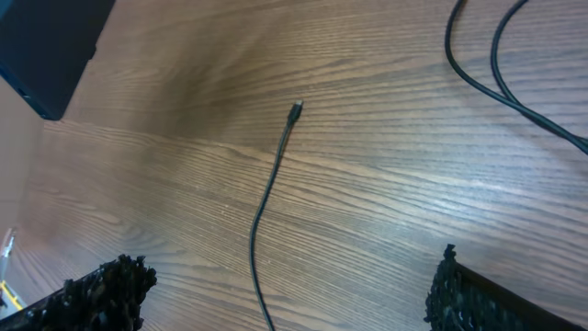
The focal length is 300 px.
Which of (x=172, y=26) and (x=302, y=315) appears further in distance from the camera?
(x=172, y=26)

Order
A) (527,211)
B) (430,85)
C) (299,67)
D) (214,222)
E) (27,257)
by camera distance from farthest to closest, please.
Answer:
(27,257) > (214,222) > (299,67) > (430,85) > (527,211)

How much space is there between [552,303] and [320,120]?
0.263 meters

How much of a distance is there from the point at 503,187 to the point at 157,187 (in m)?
0.471

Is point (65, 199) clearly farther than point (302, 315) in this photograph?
Yes

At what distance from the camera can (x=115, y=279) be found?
3.09 inches

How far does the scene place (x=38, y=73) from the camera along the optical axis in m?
0.180

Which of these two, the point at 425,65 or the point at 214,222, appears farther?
the point at 214,222

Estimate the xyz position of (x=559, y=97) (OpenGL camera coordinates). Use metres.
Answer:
(0.221, 0.055, -0.243)

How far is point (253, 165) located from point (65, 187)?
1.752 ft

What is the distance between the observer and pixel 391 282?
0.287m

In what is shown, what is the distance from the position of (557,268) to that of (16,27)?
392mm

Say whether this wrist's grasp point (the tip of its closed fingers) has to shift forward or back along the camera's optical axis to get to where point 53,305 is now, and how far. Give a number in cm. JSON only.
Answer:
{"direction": "back", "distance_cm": 3.3}

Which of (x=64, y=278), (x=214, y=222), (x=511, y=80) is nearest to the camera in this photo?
(x=511, y=80)

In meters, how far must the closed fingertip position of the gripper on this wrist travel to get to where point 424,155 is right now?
0.238

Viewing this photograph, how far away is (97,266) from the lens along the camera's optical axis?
55.0 cm

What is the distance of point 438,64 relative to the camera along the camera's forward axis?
0.296 m

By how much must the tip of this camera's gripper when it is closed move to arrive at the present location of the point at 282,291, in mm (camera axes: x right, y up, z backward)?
(-10, -113, -251)

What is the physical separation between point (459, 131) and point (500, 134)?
0.104ft

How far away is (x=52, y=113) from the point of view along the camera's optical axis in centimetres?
19.9

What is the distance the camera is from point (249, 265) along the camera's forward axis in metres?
0.375

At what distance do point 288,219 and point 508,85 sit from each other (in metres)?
0.257

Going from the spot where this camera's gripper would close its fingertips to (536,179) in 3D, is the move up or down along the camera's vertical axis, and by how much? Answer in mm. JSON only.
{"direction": "up", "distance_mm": 22}

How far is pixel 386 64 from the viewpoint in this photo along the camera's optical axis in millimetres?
324

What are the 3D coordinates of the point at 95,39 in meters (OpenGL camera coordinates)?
(-0.156, 0.099, -0.235)

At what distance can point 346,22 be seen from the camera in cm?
35.8

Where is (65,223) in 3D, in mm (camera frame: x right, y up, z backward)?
(-488, -129, -639)
